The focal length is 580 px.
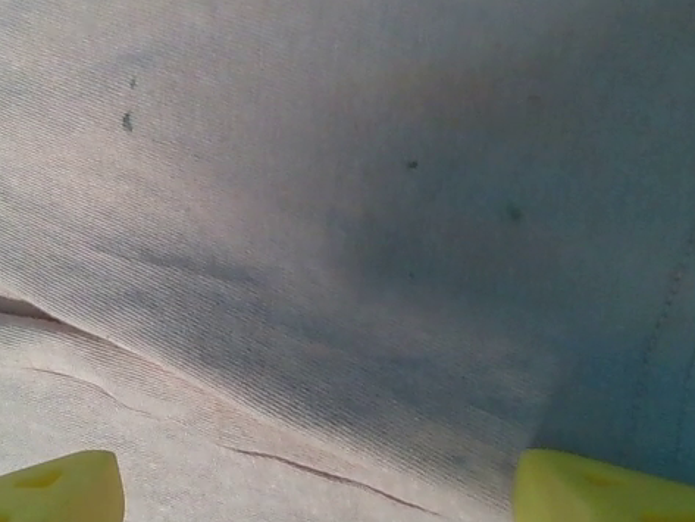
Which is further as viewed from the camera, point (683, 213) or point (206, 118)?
point (206, 118)

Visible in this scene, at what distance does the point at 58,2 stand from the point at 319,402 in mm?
107

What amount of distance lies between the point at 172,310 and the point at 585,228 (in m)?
0.089

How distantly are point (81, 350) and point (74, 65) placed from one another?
7.0cm

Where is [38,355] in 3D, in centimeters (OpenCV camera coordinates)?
(-8.2, 2.5, 14.7)

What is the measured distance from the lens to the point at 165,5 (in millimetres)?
119

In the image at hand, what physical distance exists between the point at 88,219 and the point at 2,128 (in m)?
0.033

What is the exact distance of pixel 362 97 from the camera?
112mm

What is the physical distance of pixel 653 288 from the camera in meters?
0.100

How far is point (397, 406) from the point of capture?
0.381 feet

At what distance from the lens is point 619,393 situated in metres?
0.104

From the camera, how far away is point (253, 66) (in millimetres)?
116

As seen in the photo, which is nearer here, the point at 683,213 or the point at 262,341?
the point at 683,213

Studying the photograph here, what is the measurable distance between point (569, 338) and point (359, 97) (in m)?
0.059

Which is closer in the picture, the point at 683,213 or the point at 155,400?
the point at 683,213

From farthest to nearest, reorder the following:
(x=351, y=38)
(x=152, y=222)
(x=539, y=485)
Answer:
(x=152, y=222) → (x=351, y=38) → (x=539, y=485)

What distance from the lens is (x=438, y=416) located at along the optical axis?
0.114m

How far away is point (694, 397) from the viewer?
10.0 centimetres

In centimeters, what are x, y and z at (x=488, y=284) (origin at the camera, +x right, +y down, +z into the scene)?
(2.6, 0.4, 10.8)

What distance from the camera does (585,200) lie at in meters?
0.102

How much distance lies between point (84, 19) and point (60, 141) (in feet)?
0.093

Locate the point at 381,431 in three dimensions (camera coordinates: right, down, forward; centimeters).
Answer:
(0.7, 3.4, 11.7)

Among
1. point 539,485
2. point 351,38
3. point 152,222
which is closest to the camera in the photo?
point 539,485
